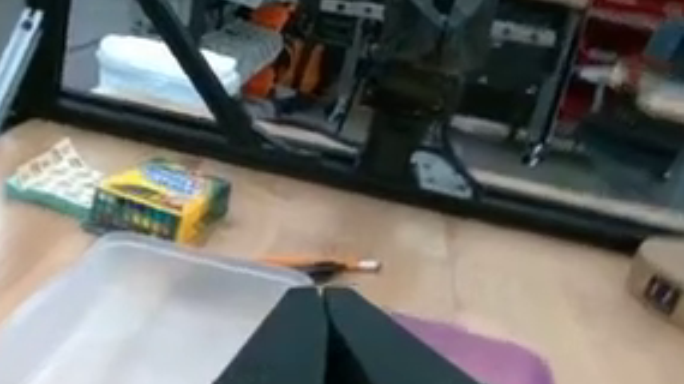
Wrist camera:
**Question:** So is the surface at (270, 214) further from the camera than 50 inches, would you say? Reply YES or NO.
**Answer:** NO

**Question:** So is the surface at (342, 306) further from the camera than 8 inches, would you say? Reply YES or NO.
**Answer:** NO

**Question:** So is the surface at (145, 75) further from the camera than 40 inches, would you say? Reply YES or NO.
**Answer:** YES

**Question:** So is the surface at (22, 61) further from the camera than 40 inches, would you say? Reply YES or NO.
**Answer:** NO

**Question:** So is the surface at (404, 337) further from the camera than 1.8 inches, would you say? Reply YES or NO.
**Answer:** YES

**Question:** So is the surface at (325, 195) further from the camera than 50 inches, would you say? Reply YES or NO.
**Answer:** NO

